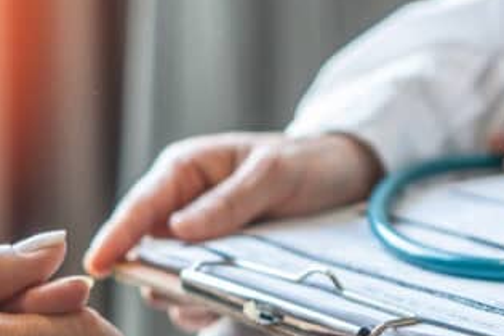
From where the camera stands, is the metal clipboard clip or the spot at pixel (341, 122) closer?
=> the metal clipboard clip
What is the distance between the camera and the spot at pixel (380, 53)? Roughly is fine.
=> 1182mm
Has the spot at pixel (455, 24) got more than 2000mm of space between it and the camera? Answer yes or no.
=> no
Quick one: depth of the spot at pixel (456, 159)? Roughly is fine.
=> 1143mm
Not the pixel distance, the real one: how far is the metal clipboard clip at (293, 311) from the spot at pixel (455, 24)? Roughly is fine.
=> 359mm
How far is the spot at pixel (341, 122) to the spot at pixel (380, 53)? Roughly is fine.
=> 76mm
